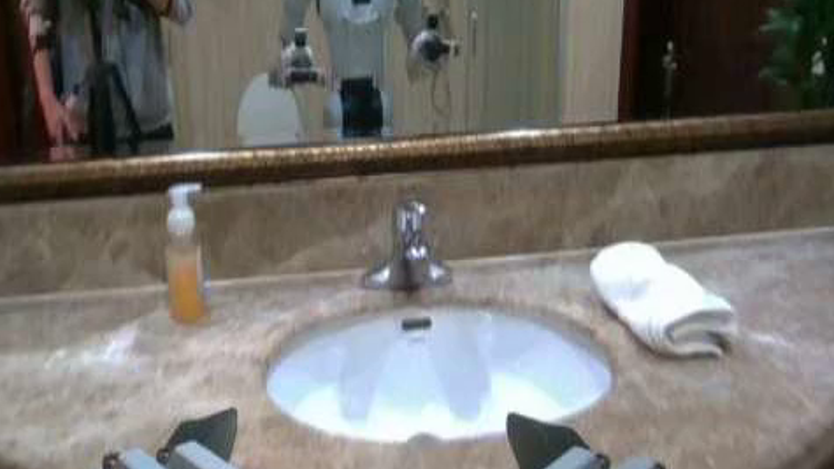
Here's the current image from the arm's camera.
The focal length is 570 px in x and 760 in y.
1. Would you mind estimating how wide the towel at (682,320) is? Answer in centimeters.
around 10.0 cm
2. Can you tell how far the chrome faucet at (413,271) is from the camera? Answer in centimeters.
around 90.9 cm
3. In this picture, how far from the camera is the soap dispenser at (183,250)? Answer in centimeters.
around 85.5 cm
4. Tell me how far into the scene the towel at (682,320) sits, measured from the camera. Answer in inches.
around 27.1 in
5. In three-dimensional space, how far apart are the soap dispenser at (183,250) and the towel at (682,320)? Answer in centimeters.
around 67.7 cm
